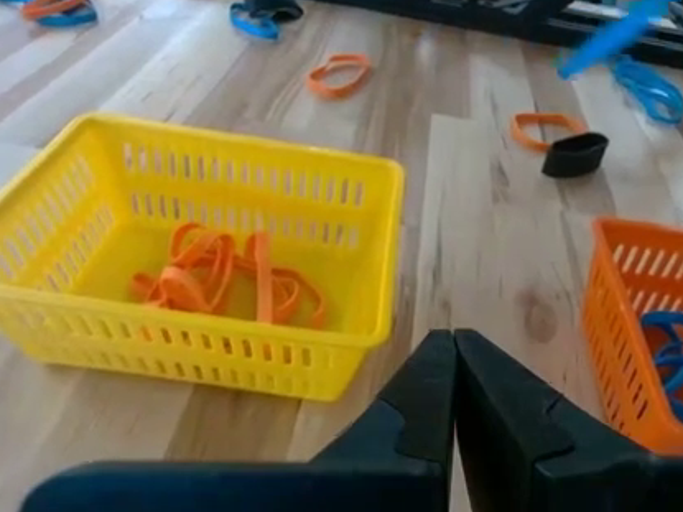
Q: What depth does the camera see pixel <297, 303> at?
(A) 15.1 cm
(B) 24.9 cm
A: B
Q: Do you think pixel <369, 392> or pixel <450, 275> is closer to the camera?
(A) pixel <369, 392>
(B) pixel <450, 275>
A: A
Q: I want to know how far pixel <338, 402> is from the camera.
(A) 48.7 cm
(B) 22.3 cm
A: B
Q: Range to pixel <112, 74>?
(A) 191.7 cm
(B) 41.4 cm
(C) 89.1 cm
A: B
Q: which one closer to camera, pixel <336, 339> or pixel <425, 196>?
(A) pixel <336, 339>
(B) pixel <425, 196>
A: A
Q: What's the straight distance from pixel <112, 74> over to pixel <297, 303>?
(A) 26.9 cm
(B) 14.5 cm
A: A
